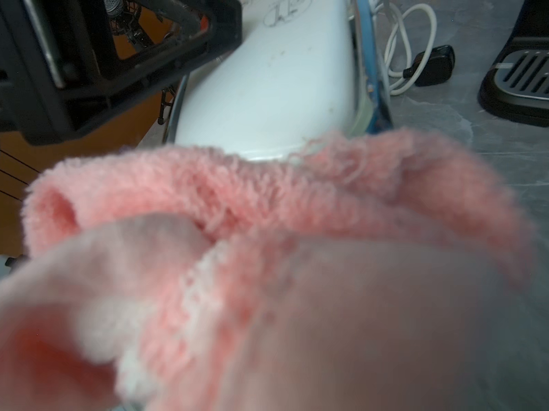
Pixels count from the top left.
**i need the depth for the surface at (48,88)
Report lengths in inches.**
~2.8in

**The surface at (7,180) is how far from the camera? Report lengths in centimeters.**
~46.7cm

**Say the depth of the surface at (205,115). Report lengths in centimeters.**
~10.6cm

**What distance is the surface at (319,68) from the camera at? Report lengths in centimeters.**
~9.3cm

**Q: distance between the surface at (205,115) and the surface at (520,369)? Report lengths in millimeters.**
~287mm

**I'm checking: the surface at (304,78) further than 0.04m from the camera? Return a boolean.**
true

